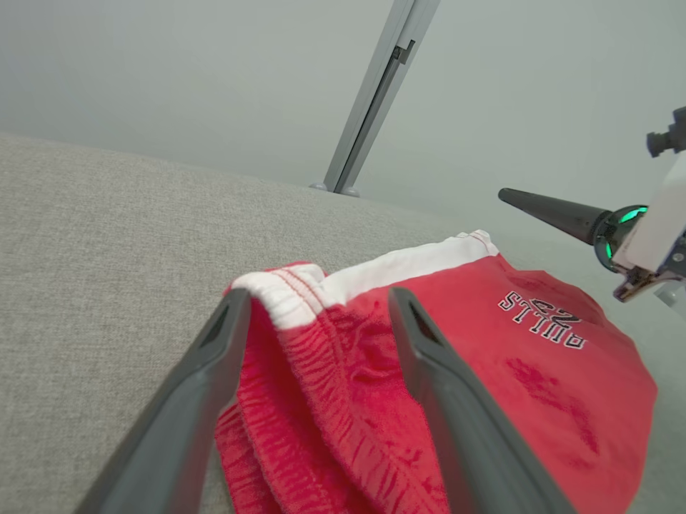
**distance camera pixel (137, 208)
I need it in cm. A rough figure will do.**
Pixel (137, 208) sits about 21 cm away.

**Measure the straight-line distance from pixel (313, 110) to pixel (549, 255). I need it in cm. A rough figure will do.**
The distance is about 39 cm.

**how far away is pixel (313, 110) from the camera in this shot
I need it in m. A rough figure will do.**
Estimated at 0.54 m.

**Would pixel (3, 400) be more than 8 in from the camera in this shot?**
No.

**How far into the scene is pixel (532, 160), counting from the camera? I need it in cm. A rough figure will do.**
It's 74 cm away.

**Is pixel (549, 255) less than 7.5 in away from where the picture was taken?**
No.

